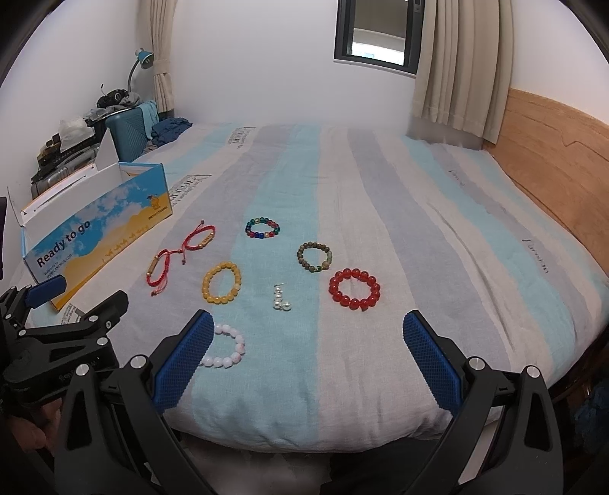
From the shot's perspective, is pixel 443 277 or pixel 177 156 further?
pixel 177 156

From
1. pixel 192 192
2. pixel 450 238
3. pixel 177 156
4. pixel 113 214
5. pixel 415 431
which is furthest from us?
pixel 177 156

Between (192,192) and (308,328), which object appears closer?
(308,328)

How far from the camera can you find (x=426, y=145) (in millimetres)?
1112

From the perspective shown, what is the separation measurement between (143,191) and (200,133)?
0.873 m

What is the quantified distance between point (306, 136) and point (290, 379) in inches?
41.15

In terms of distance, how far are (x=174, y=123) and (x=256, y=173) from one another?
833 mm

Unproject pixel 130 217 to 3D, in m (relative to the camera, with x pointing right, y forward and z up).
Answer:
(-0.341, 0.345, 0.056)

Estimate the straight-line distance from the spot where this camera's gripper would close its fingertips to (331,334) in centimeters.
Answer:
16.2

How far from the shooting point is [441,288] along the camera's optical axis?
0.339 meters

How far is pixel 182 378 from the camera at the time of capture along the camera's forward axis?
0.230 feet

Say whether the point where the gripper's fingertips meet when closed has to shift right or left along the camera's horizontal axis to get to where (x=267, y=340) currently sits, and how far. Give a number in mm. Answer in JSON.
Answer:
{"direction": "left", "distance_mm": 52}

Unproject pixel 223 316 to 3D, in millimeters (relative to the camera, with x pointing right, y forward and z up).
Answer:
(-113, 281, -89)

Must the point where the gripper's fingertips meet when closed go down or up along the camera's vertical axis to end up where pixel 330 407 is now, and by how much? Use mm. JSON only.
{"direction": "down", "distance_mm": 130}

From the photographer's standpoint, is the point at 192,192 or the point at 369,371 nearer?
the point at 369,371

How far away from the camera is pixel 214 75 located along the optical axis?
982 millimetres

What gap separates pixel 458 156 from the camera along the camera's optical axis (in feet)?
3.437

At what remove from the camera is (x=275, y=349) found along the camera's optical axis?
25.2 cm

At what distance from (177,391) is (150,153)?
1.206 m

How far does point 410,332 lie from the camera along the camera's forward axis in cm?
10.1

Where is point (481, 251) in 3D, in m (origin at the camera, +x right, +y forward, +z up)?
(0.387, 0.428, -0.009)

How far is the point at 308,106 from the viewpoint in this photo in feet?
3.701

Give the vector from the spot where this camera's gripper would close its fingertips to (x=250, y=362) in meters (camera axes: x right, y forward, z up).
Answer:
(-0.069, 0.105, -0.092)

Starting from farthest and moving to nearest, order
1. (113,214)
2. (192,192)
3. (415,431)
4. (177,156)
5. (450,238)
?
(177,156)
(192,192)
(450,238)
(113,214)
(415,431)

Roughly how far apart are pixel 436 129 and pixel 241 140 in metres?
1.134

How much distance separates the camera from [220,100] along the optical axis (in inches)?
42.56

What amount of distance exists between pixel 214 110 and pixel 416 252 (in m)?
1.311
